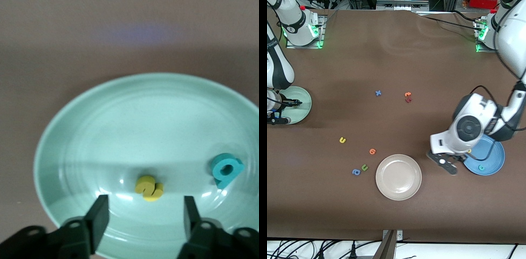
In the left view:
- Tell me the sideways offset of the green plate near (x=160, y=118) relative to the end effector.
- Probably 1.0 centimeters to the right.
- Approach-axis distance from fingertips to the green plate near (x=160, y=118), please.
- 0.6 centimeters forward.
